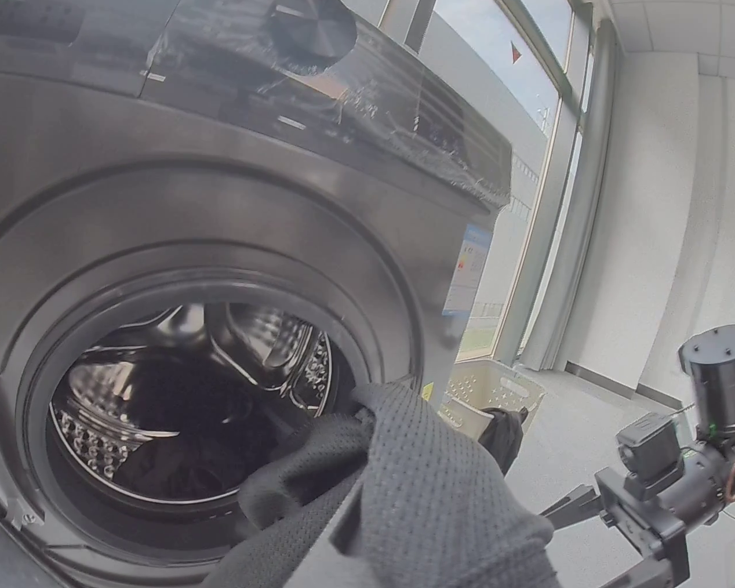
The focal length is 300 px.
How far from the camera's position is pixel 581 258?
1.80 m

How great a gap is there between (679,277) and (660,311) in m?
0.30

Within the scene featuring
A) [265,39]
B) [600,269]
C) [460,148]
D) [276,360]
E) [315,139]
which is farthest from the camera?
[600,269]

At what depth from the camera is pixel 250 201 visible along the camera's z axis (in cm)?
18.8

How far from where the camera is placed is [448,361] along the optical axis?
0.39 m

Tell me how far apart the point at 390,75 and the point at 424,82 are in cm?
4.3

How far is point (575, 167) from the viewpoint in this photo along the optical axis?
5.718 ft

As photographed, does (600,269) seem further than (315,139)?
Yes

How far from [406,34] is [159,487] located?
118.5 cm

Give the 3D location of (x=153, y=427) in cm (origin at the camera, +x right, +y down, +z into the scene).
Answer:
(-39.3, 24.1, 46.6)

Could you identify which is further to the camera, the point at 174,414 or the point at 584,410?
the point at 584,410

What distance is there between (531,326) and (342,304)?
2062mm

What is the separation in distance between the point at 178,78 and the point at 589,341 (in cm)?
255.0

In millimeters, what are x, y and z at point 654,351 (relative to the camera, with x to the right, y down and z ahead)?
(2092, 452, 1613)

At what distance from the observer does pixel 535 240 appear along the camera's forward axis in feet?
5.88

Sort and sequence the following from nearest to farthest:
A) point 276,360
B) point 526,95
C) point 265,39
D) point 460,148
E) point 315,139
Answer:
point 265,39 → point 315,139 → point 460,148 → point 276,360 → point 526,95

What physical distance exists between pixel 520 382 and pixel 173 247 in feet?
3.33

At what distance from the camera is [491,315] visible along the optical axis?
1842 millimetres

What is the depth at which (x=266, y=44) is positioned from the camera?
0.475 feet

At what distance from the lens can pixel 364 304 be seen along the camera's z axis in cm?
28.0

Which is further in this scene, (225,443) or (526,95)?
(526,95)

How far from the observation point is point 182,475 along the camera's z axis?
0.36 meters

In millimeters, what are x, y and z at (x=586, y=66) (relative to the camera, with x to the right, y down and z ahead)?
(1722, -1853, 1647)
